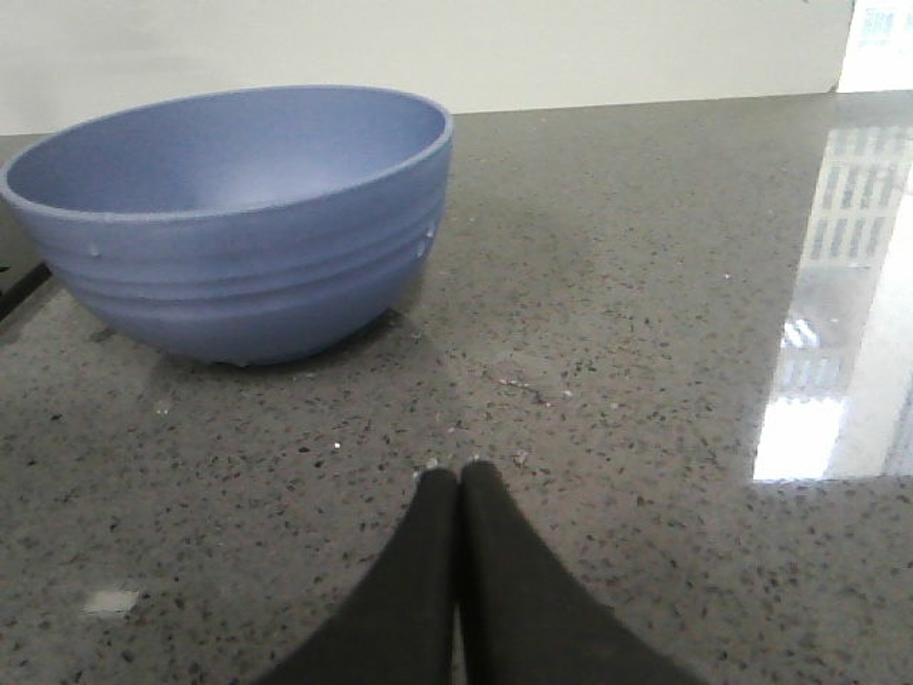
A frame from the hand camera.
> How far ahead of the fingertips is the light periwinkle bowl at [238, 227], measured along the gripper's pointing direction?
Along where the gripper points, the separation between its tips and the light periwinkle bowl at [238, 227] is 8.3 cm.
> pointing line of jaws within 3 cm of the light periwinkle bowl at [238, 227]
True or false?
false
